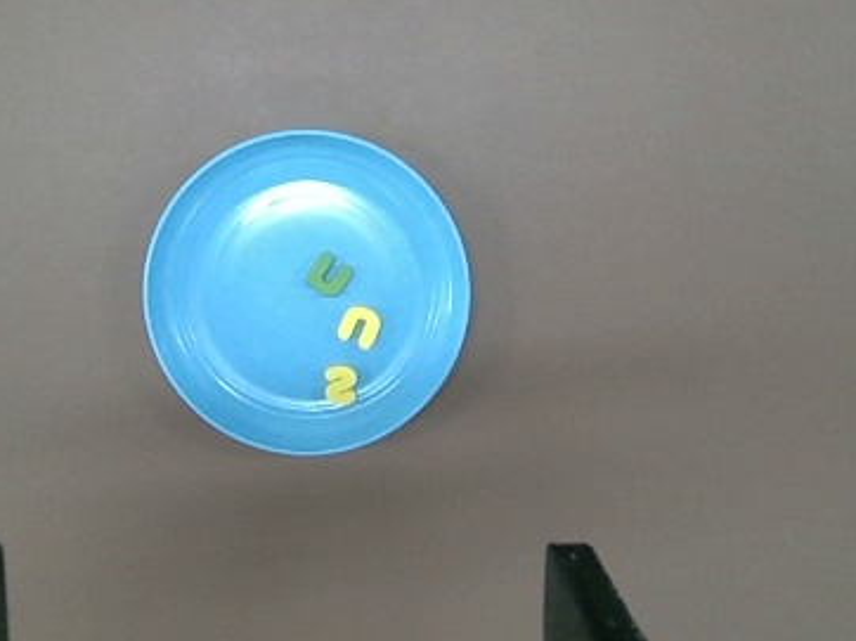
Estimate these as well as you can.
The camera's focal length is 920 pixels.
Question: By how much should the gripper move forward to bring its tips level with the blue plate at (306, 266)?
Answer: 41.1 cm

